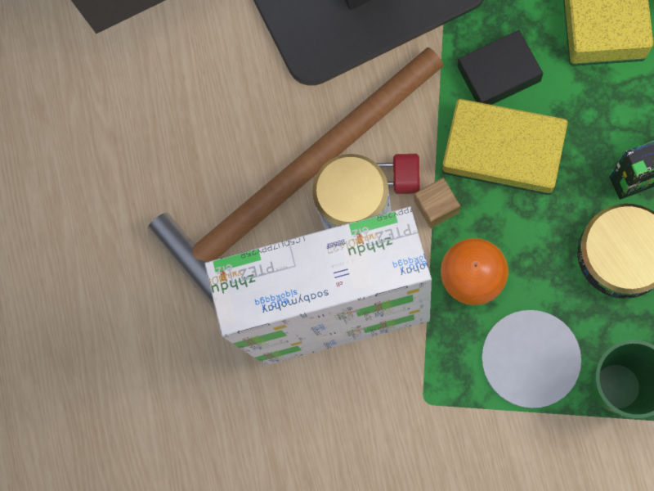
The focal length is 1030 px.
How far would I have to move to get from the hammer near (288, 177) to the charger near (405, 173) in a straight line?
Options: 11 centimeters | 24 centimeters
-> 11 centimeters
Estimate the camera's range to the sponge near (504, 146).
Options: 139 centimeters | 98 centimeters
-> 98 centimeters
What's the camera depth reading for the spot at (16, 87)?
Options: 55 centimeters | 107 centimeters
-> 107 centimeters
Along the viewing direction, how far away is the hammer near (288, 177)?
Options: 446 centimeters | 211 centimeters | 100 centimeters
-> 100 centimeters
In this picture, how far from the camera is the charger near (405, 173)?
Options: 99 centimeters | 177 centimeters
-> 99 centimeters
Would you say the spot at (368, 234) or the spot at (190, 253) is farther from the camera?
Options: the spot at (190, 253) | the spot at (368, 234)
-> the spot at (190, 253)
Distance from camera to the spot at (472, 266): does it exceed 200 centimeters?
Options: Yes | No
-> No
Need depth of the can near (619, 250) from the camera.
Options: 94 centimeters | 134 centimeters | 47 centimeters | 67 centimeters
-> 94 centimeters
